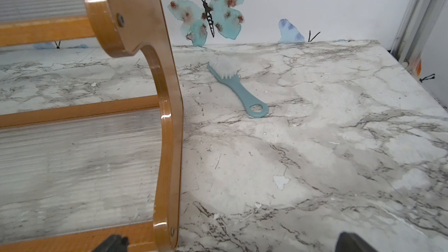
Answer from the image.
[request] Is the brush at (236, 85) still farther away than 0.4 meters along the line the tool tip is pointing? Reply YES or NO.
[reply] NO.
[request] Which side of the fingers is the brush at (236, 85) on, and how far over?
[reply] Right 13 millimeters.
